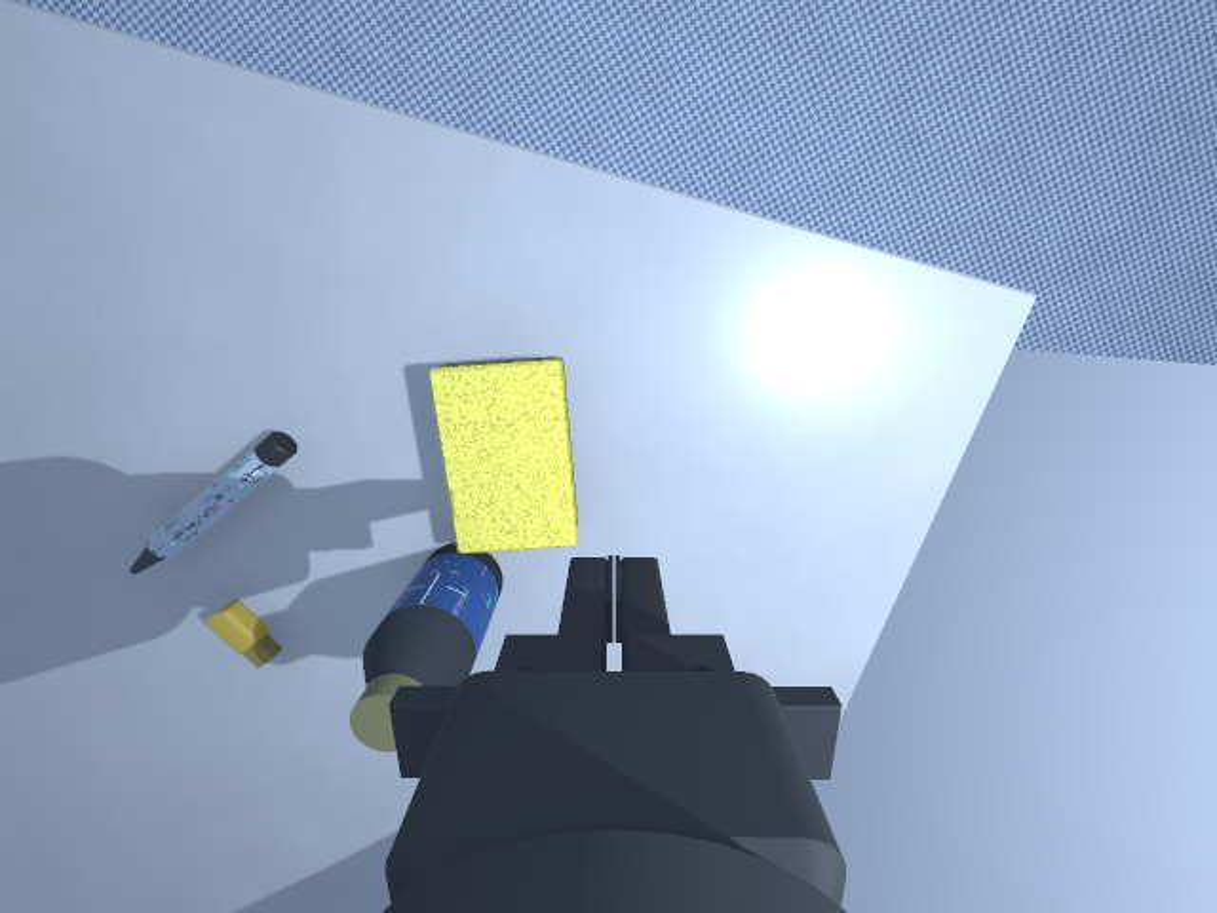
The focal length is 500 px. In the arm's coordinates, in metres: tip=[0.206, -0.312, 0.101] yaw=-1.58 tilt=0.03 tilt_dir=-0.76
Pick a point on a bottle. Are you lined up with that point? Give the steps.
Bottle: pixel (426, 636)
Spot straight below the gripper: (609, 455)
Gap right in the image ≈ -0.088 m
Gap up in the image ≈ -0.065 m
Image right, in the arm's axes = (cos(yaw), sin(yaw)) = (cos(-1.58), sin(-1.58)) = (-0.009, -1.000)
Image up, in the arm's axes = (-sin(yaw), cos(yaw)) = (1.000, -0.009)
Move = gap right · image right + gap up · image up = -0.088 · (-0.009, -1.000) + (-0.065) · (1.000, -0.009) = (-0.064, 0.089) m
New position = tip + move = (0.206, -0.312) + (-0.064, 0.089) = (0.142, -0.223) m
Length of the move = √((-0.064)² + 0.089²) = 0.110 m
Lined up (within 0.02 m)? 0.110 ≥ 0.02, so no
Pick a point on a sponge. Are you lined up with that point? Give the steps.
Sponge: pixel (506, 453)
Spot straight below the gripper: (609, 455)
Gap right in the image ≈ -0.058 m
Gap up in the image ≈ 0.009 m
Image right, in the arm's axes = (cos(yaw), sin(yaw)) = (cos(-1.58), sin(-1.58)) = (-0.009, -1.000)
Image up, in the arm's axes = (-sin(yaw), cos(yaw)) = (1.000, -0.009)
Move = gap right · image right + gap up · image up = -0.058 · (-0.009, -1.000) + 0.009 · (1.000, -0.009) = (0.010, 0.058) m
New position = tip + move = (0.206, -0.312) + (0.010, 0.058) = (0.216, -0.254) m
Length of the move = √(0.010² + 0.058²) = 0.059 m
Lined up (within 0.02 m)? 0.059 ≥ 0.02, so no
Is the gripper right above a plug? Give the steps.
Plug: pixel (244, 632)
Spot straight below the gripper: (609, 455)
Gap right in the image ≈ -0.238 m
Gap up in the image ≈ -0.114 m
Image right, in the arm's axes = (cos(yaw), sin(yaw)) = (cos(-1.58), sin(-1.58)) = (-0.009, -1.000)
Image up, in the arm's axes = (-sin(yaw), cos(yaw)) = (1.000, -0.009)
Move = gap right · image right + gap up · image up = -0.238 · (-0.009, -1.000) + (-0.114) · (1.000, -0.009) = (-0.112, 0.239) m
New position = tip + move = (0.206, -0.312) + (-0.112, 0.239) = (0.094, -0.073) m
Length of the move = √((-0.112)² + 0.239²) = 0.264 m
Lined up (within 0.02 m)? 0.264 ≥ 0.02, so no
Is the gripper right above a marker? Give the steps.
Marker: pixel (215, 501)
Spot straight below the gripper: (609, 455)
Gap right in the image ≈ -0.236 m
Gap up in the image ≈ -0.023 m
Image right, in the arm's axes = (cos(yaw), sin(yaw)) = (cos(-1.58), sin(-1.58)) = (-0.009, -1.000)
Image up, in the arm's axes = (-sin(yaw), cos(yaw)) = (1.000, -0.009)
Move = gap right · image right + gap up · image up = -0.236 · (-0.009, -1.000) + (-0.023) · (1.000, -0.009) = (-0.021, 0.236) m
New position = tip + move = (0.206, -0.312) + (-0.021, 0.236) = (0.185, -0.076) m
Length of the move = √((-0.021)² + 0.236²) = 0.237 m
Lined up (within 0.02 m)? 0.237 ≥ 0.02, so no
